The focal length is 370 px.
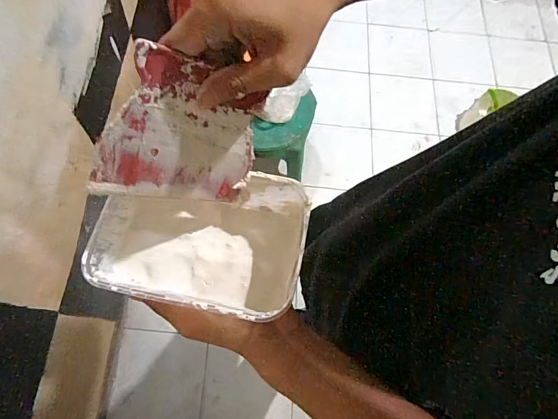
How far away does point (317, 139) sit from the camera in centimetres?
158.8

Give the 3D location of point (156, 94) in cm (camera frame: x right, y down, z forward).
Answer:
(-8.1, -7.6, 23.7)

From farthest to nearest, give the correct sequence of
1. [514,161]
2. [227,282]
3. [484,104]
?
[484,104] > [514,161] > [227,282]

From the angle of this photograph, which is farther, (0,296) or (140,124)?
(0,296)

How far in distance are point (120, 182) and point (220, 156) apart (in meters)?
0.078

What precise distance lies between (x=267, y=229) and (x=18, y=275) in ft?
1.815

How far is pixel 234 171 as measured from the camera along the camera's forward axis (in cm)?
31.2

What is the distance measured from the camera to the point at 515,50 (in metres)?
1.929

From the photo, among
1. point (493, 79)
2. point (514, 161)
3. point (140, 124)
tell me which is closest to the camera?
point (140, 124)

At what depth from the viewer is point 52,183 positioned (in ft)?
2.328

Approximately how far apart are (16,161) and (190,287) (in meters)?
0.471

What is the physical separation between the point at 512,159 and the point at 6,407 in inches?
34.90

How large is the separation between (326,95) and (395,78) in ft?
1.138

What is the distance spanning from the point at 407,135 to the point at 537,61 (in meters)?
0.884

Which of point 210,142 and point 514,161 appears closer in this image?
point 210,142

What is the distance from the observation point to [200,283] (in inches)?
12.68

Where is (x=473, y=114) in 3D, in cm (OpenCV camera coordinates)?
(81.6, -40.7, 165.7)

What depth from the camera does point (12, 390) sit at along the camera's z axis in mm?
683

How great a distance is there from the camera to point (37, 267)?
0.700 meters

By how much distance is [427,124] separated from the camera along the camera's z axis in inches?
66.55

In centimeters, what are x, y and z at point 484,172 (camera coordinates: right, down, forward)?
(19.5, -3.6, 37.7)

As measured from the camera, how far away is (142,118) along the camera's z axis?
24.2 centimetres
